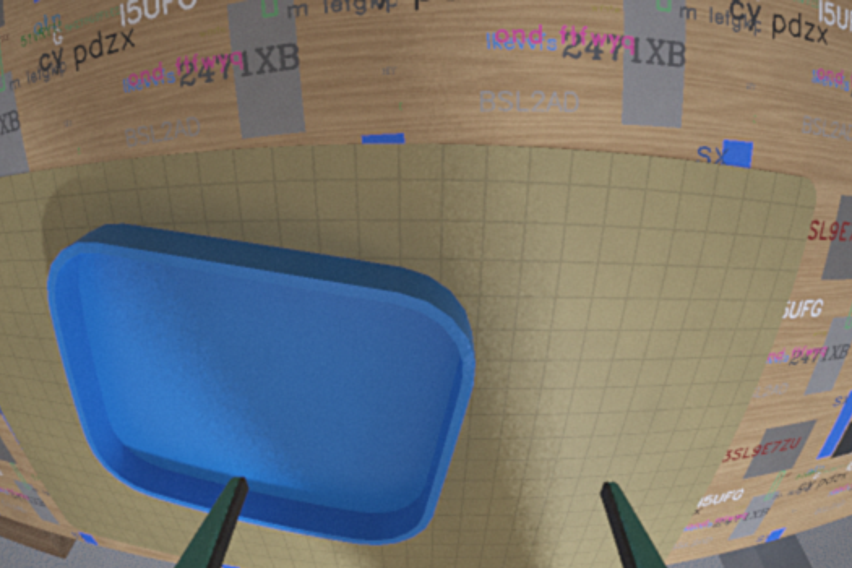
<question>Give the horizontal offset in the image from the fingertips to the surface at <765, 377>. (Unit: cm)</question>
<answer>I'd say 22.7 centimetres right.</answer>
<question>What's the distance from the claw tips to the tray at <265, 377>? (Unit: cm)</question>
<answer>About 17.3 centimetres straight-line.</answer>
<question>right of the claw: the surface at <468, 140>? Return a boolean.</question>
<answer>True</answer>
<question>How far sideways must you move the gripper to be aligned with the surface at <654, 361>? (Unit: cm)</question>
<answer>Probably 13.4 centimetres right.</answer>
<question>In the image seen by the wrist camera, must the arm shift upward or downward to aim at the surface at <468, 140>?</question>
<answer>Head up to aim at the surface at <468, 140>.</answer>
<question>Project the fingertip-to-surface at <468, 140> vector onto the approach axis: how long is it? (Unit: cm)</question>
<answer>Approx. 13.3 centimetres.</answer>
